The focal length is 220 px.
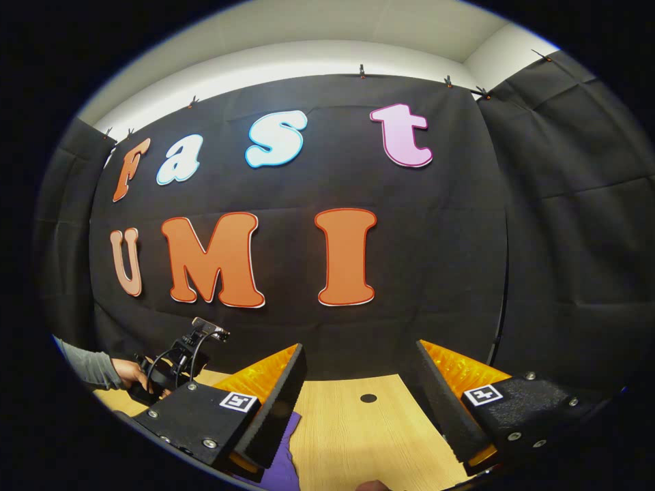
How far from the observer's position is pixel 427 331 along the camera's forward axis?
623mm

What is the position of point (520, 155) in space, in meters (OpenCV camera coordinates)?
(0.591, -0.336, 0.421)

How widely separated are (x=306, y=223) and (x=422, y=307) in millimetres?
458

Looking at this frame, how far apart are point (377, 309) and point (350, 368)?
0.288 meters

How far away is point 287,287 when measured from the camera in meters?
0.600

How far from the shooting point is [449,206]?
578 mm

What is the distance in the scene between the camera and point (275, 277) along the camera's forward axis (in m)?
0.595

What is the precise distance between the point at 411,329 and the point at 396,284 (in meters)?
0.193

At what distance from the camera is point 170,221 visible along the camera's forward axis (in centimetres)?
58.0

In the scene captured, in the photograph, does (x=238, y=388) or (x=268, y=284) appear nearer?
(x=238, y=388)

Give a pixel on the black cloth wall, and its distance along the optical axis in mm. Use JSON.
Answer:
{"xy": [528, 239], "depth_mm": 450}

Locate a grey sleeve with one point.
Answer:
[88,367]

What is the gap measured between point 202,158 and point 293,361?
752 millimetres

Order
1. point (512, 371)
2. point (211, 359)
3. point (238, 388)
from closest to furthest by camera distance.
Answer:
point (238, 388) → point (512, 371) → point (211, 359)

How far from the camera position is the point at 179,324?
24.56 inches

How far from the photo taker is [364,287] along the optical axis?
1.974ft

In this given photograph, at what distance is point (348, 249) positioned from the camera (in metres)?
0.586

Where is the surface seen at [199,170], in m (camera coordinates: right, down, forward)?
(-0.430, -0.278, 0.592)

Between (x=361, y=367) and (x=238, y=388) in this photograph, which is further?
(x=361, y=367)
